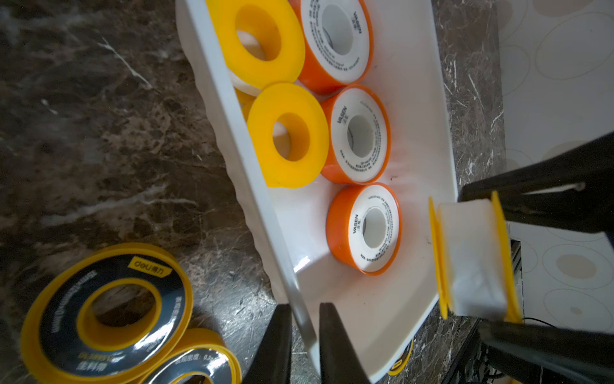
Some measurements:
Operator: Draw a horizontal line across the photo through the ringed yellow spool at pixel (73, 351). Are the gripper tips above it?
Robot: Yes.
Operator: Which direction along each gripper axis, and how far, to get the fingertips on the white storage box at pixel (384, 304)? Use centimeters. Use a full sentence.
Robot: It's 5.8 cm right, 5.1 cm down and 4.3 cm forward in the gripper's frame.
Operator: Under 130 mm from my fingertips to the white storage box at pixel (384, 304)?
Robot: yes
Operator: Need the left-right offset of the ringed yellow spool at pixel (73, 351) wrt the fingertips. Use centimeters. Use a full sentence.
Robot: The TCP must translate sideways to align with the ringed yellow spool at pixel (73, 351), by 9.3 cm left.
